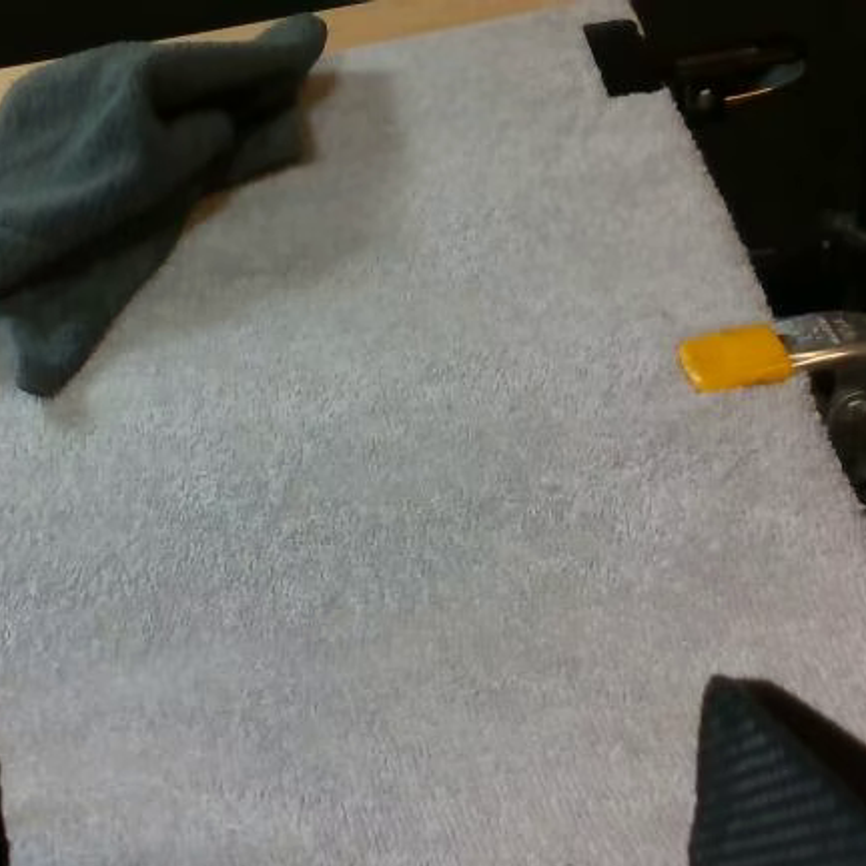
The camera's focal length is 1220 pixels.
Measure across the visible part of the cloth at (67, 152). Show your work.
Real size: about 10.6 cm
Endpoints: (9, 93), (167, 255)
Size in the image = sqrt((167 - 9)^2 + (255 - 93)^2) = 226 px
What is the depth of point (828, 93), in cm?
93.9
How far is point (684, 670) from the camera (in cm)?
35.5
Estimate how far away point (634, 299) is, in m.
0.466
